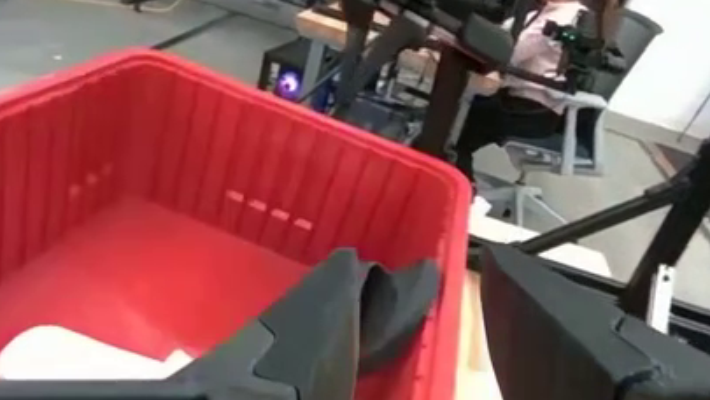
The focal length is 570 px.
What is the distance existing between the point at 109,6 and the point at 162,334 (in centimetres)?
443.5

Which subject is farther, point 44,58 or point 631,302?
point 44,58

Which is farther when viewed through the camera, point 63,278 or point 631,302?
point 631,302

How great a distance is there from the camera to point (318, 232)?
2.439 feet

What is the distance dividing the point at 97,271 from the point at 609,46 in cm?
182.2

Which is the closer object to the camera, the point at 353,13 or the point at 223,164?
the point at 353,13

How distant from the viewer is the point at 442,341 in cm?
41.7

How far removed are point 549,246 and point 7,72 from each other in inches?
120.30

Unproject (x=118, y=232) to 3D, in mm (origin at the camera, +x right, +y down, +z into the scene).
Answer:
(-292, 39, 711)

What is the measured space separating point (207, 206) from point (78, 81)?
0.241 m

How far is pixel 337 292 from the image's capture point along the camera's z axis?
84 mm

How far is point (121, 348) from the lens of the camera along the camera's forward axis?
571mm

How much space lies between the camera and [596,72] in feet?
6.608

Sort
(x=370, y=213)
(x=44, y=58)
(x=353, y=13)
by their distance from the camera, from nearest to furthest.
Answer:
(x=353, y=13) < (x=370, y=213) < (x=44, y=58)

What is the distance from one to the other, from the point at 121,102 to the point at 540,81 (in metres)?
1.794

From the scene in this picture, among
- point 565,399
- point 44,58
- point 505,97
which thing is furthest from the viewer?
point 44,58

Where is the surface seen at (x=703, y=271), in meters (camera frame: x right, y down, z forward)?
(1.972, 0.402, 3.142)

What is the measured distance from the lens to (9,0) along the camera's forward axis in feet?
12.788

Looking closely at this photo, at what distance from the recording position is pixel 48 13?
12.760 feet

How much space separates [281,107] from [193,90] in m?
0.112

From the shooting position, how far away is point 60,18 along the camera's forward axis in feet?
12.604

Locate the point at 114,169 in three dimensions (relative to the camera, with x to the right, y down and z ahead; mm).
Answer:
(-302, -39, 721)

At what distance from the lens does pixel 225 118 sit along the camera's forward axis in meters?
0.706
